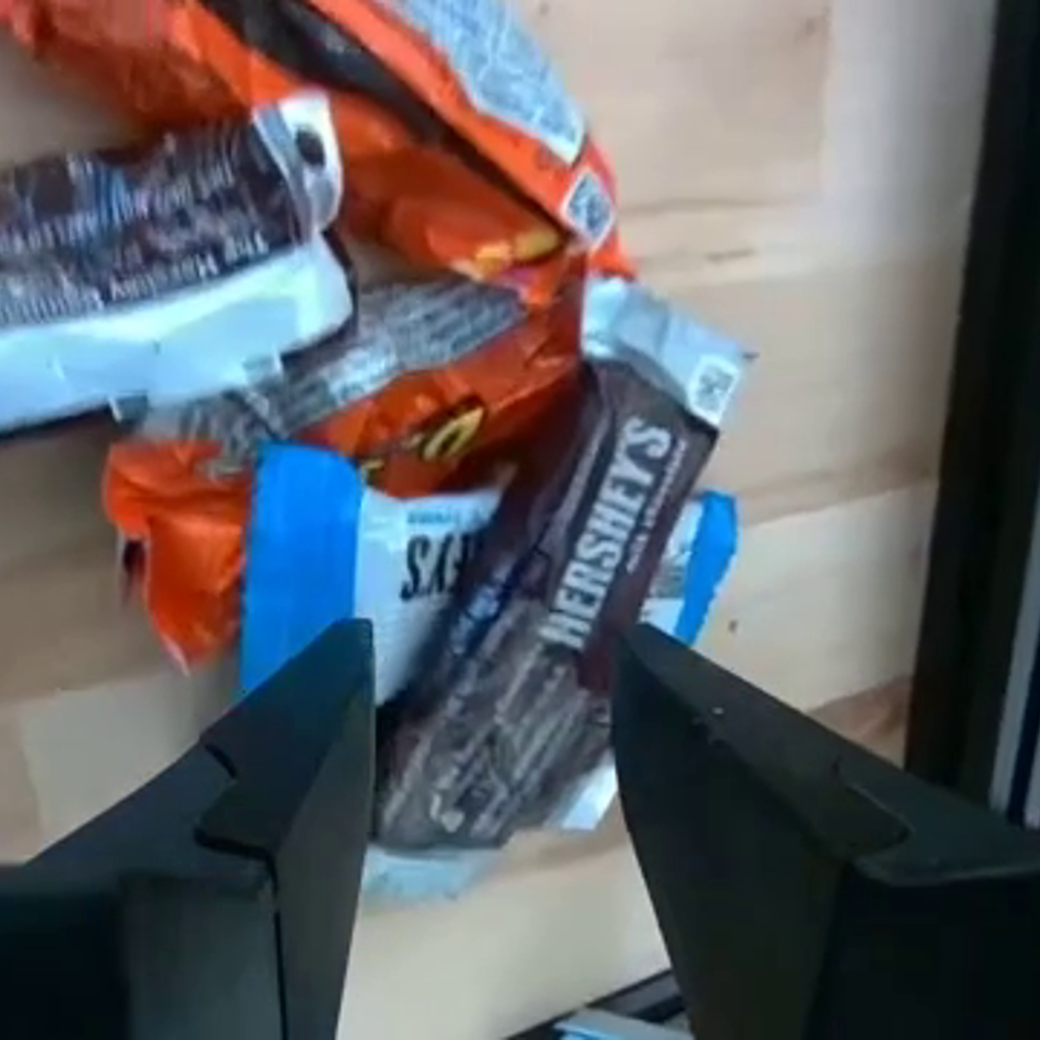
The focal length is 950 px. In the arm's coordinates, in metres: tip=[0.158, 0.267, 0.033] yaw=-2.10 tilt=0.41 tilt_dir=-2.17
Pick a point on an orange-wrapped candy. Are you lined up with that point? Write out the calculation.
Orange-wrapped candy: at (434, 385)
Going straight down, the gripper lands at: (468, 626)
Gap right in the image ≈ -0.001 m
Gap up in the image ≈ 0.029 m
Image right, in the arm's axes = (cos(yaw), sin(yaw)) = (cos(-2.10), sin(-2.10)) = (-0.505, -0.863)
Image up, in the arm's axes = (-sin(yaw), cos(yaw)) = (0.863, -0.505)
Move = gap right · image right + gap up · image up = -0.001 · (-0.505, -0.863) + 0.029 · (0.863, -0.505) = (0.026, -0.014) m
Goal = tip + move = (0.158, 0.267) + (0.026, -0.014) = (0.184, 0.253) m
Distance to move = √(0.026² + (-0.014)²) = 0.030 m
Lined up (within 0.02 m)? 0.030 ≥ 0.02, so no
